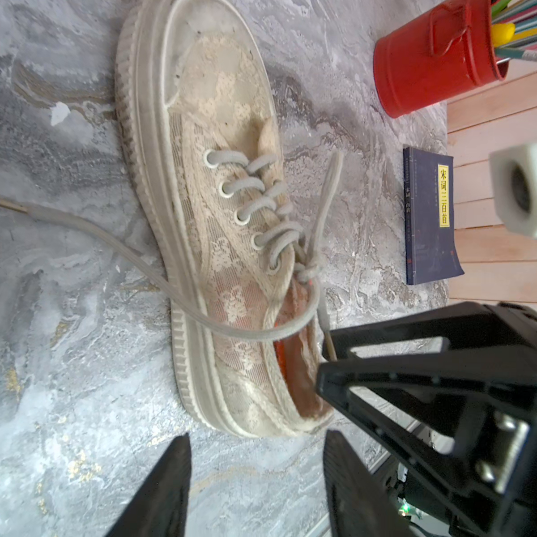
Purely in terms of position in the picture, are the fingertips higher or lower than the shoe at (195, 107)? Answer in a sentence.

In the picture, the fingertips appear lower than the shoe at (195, 107).

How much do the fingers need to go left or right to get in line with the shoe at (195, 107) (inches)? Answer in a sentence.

The side-to-side move that centers the gripper on the shoe at (195, 107) is 1.3 in to the left.

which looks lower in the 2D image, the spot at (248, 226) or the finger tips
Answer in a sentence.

In the 2D image, the finger tips appear lower than the spot at (248, 226).

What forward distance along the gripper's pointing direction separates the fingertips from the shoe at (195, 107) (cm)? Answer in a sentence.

Along where the gripper points, the separation between its tips and the shoe at (195, 107) is 11.7 cm.

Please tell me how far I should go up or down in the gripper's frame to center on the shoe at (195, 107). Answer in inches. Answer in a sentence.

For the arm to point straight at the shoe at (195, 107), its up/down shift in gripper coordinates is 3.6 in up.

